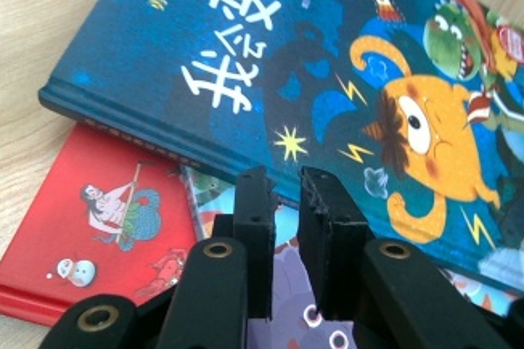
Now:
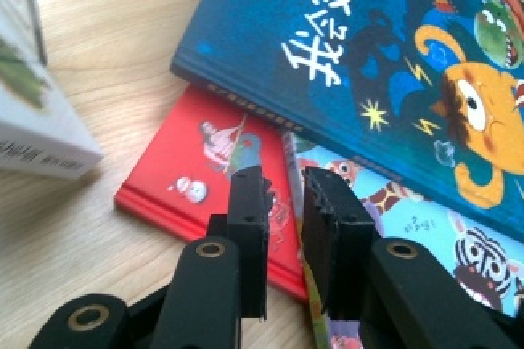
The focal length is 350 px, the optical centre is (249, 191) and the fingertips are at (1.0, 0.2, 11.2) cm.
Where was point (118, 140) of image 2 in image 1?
out of view
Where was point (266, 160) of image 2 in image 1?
[167, 217]
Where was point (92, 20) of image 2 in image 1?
out of view
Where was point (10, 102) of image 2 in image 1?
out of view
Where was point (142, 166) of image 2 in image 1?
[14, 252]
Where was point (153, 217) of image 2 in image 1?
[30, 315]
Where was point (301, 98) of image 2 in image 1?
[199, 129]
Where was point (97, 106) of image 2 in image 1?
out of view
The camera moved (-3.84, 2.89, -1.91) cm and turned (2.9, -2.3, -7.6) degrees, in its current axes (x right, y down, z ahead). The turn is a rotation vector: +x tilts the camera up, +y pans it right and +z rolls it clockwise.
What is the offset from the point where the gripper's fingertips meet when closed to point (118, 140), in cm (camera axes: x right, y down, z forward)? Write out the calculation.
Match in image 1: out of view, so can't triangulate
Depth by eye: about 15.7 cm
Right of the camera = (x - centre x) * depth / focal length = (118 - 249) * 15.7 / 350 = -5.9 cm
Down from the camera = (y - centre y) * depth / focal length = (140 - 191) * 15.7 / 350 = -2.3 cm
From the fingertips = (right, down, depth) - fingertips = (-5.9, -2.3, 15.7) - (1.0, 0.2, 11.2) = (-6.9, -2.5, 4.5) cm
If I closed now, would that point be between the fingertips? no
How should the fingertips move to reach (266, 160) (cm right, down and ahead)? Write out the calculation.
Match in image 1: (167, 217)
Lens distortion: small
With the camera's turn undone = (167, 217) rotated by (-2.9, 2.3, 7.6) degrees = (177, 224)
Parallax in x = 177 - 266 = -89 px
Pixels from centre = 177 - 249 = -72 px
Depth = (focal length * move right - pixels from centre * move ahead) / parallax = (350 * (-3.84) - (-72) * (-1.91)) / (-89) = (-1344 - 137.52) / (-89) = -1481.52 / (-89) = 16.6 cm
Right of the camera = (x - centre x) * depth / focal length = (266 - 249) * 16.6 / 350 = 0.8 cm
Down from the camera = (y - centre y) * depth / focal length = (160 - 191) * 16.6 / 350 = -1.5 cm
From the fingertips = (right, down, depth) - fingertips = (0.8, -1.5, 16.6) - (1.0, 0.2, 11.2) = (-0.2, -1.7, 5.4) cm
If I closed now, would that point be between the fingertips? no
